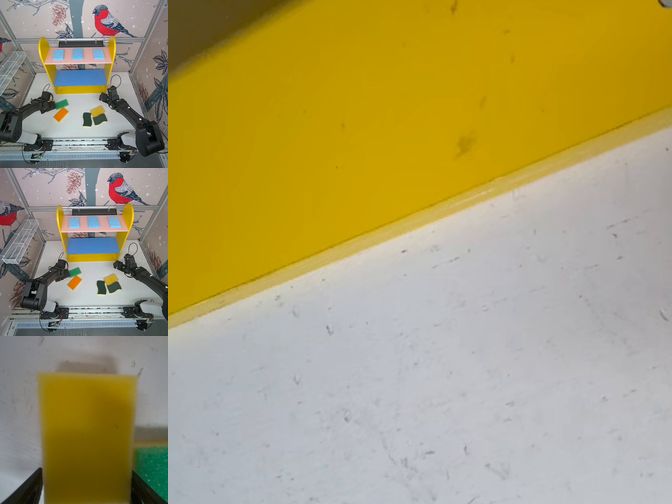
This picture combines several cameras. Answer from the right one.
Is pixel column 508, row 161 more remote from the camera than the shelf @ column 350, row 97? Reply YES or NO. NO
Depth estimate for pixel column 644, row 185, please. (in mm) 208 millimetres
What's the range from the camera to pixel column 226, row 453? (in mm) 327 millimetres
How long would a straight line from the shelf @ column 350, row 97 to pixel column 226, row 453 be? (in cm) 15.0 centimetres
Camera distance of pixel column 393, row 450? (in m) 0.266 metres
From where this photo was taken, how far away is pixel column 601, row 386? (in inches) 8.3 inches
